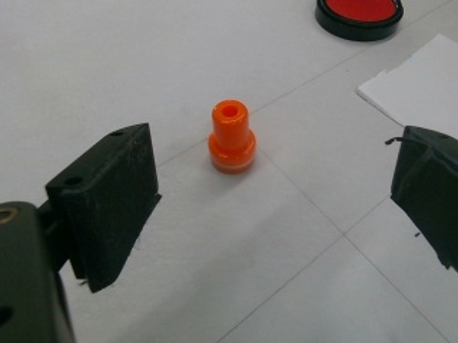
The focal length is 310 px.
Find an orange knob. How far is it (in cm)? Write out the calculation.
Location: (232, 140)
Opposite edges: (232, 100), (232, 172)
Size in the image = 172 - 100 = 72 px
Actual size ≈ 3.8 cm
Depth = focal length · actual size / size in the image = 310 · 3.8 / 72 = 16.4 cm
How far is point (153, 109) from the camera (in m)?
0.194
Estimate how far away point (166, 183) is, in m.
0.166
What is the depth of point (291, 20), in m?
0.252
